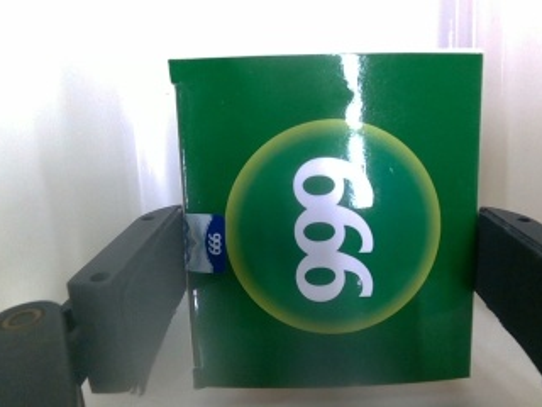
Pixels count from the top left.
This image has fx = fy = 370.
(1) From the camera, how far is the green box at (327, 223), in inches? Number only.
Solution: 3.2
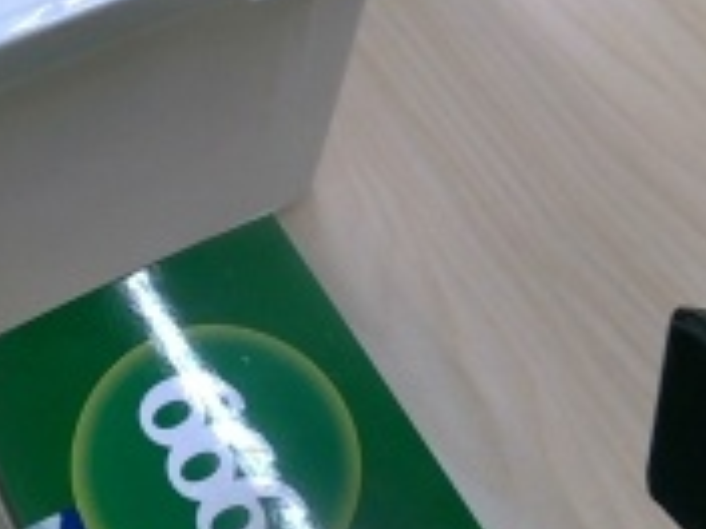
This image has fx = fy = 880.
(2) From the camera, how far is point (82, 446), in inches? Number only.
Solution: 6.1
